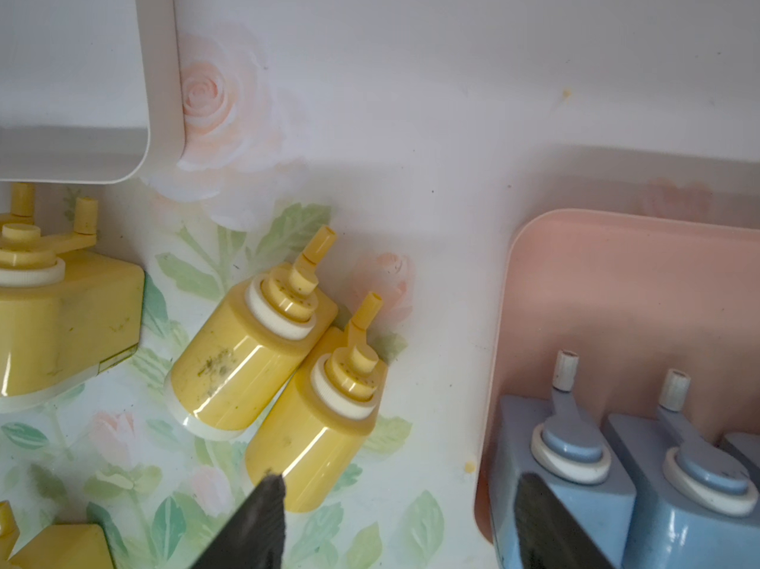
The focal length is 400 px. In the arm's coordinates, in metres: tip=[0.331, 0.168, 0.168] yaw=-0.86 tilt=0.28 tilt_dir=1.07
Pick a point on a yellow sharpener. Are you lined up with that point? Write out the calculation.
Yellow sharpener: pixel (44, 303)
Where the gripper would land: (428, 297)
Offset right in the image ≈ -0.187 m
Offset up in the image ≈ 0.010 m
Image right, in the arm's axes = (cos(yaw), sin(yaw)) = (cos(-0.86), sin(-0.86)) = (0.652, -0.758)
Image up, in the arm's axes = (-sin(yaw), cos(yaw)) = (0.758, 0.652)
Move = offset right · image right + offset up · image up = -0.187 · (0.652, -0.758) + 0.010 · (0.758, 0.652) = (-0.114, 0.148) m
Target = tip + move = (0.331, 0.168) + (-0.114, 0.148) = (0.217, 0.316) m
Distance to move = √((-0.114)² + 0.148²) = 0.187 m
Lined up (within 0.02 m)? 0.187 ≥ 0.02, so no
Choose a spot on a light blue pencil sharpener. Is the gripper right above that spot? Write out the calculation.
Light blue pencil sharpener: pixel (708, 533)
Where the gripper would land: (428, 297)
Offset right in the image ≈ 0.125 m
Offset up in the image ≈ -0.071 m
Image right, in the arm's axes = (cos(yaw), sin(yaw)) = (cos(-0.86), sin(-0.86)) = (0.652, -0.758)
Image up, in the arm's axes = (-sin(yaw), cos(yaw)) = (0.758, 0.652)
Move = offset right · image right + offset up · image up = 0.125 · (0.652, -0.758) + (-0.071) · (0.758, 0.652) = (0.028, -0.141) m
Target = tip + move = (0.331, 0.168) + (0.028, -0.141) = (0.359, 0.027) m
Distance to move = √(0.028² + (-0.141)²) = 0.144 m
Lined up (within 0.02 m)? 0.144 ≥ 0.02, so no
